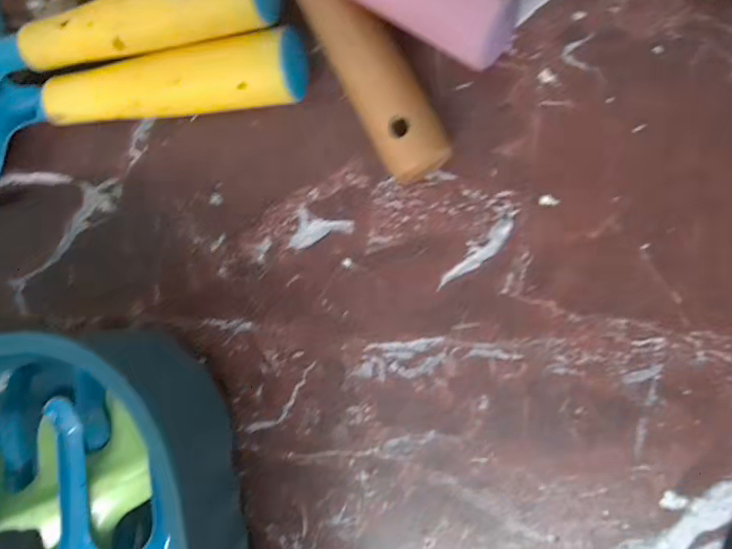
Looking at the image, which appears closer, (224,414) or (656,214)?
(656,214)

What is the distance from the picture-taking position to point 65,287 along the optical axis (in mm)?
295

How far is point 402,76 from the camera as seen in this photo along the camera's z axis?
0.755 feet

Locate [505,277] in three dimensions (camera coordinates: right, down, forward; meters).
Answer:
(0.049, -0.001, 0.252)

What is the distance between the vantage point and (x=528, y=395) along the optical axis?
255 millimetres

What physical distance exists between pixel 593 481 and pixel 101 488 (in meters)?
0.172

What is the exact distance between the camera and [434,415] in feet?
0.866

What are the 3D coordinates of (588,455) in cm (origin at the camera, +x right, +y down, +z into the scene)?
(7.6, 5.5, 25.2)

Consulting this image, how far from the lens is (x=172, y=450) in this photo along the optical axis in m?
0.219

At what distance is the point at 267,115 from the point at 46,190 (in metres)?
0.100

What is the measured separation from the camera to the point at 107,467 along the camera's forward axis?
27.0 cm

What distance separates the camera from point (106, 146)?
0.931ft

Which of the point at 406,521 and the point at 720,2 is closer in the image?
the point at 720,2

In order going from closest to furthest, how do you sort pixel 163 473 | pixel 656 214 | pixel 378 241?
pixel 163 473
pixel 656 214
pixel 378 241

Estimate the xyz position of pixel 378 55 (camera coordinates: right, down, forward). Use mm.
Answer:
(4, -69, 230)

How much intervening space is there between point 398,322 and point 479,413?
41 mm

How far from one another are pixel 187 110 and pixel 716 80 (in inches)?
7.26

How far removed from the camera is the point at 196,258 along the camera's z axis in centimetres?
27.9

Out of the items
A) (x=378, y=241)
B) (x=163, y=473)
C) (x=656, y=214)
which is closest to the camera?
(x=163, y=473)

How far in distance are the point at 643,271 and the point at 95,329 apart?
0.691 ft

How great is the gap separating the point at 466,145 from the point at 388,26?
49 mm

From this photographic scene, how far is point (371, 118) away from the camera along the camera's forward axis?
233 millimetres

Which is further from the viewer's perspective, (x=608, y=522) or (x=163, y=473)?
(x=608, y=522)
